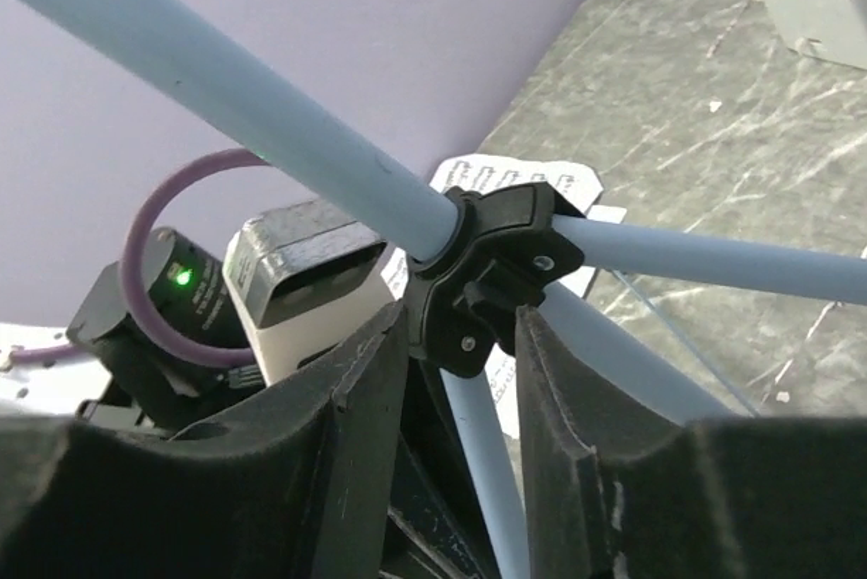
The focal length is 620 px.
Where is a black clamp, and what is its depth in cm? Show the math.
Pixel: (507, 254)
Edges: (415, 355), (548, 184)
Apparent size = sqrt((548 - 415)**2 + (355 - 184)**2) = 217 px
Real size ~ 5.9 cm
Distance from the camera = focal length * real size / apparent size = 620 * 5.9 / 217 = 16.9 cm
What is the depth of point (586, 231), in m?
0.16
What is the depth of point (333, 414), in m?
0.08
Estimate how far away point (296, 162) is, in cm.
14.8
